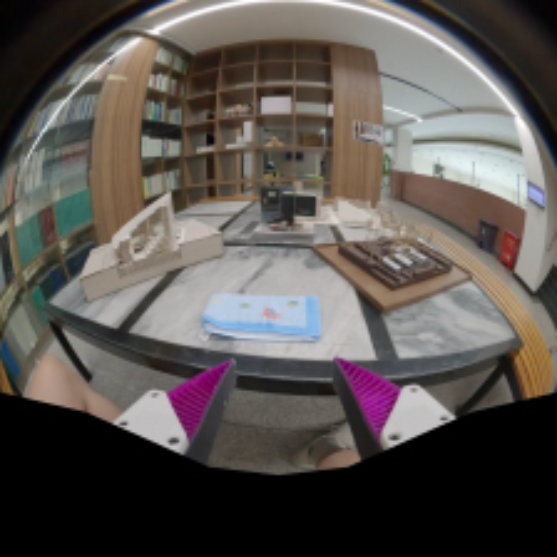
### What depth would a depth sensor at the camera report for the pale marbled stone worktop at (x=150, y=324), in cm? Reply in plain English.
About 44.2 cm from the camera.

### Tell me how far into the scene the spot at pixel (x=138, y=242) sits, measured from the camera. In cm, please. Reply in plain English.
65.7 cm.

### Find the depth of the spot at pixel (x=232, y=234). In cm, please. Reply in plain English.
99.8 cm or so.

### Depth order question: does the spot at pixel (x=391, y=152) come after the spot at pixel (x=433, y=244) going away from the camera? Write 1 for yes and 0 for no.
1

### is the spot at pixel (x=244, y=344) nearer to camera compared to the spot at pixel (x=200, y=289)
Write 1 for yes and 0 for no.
1

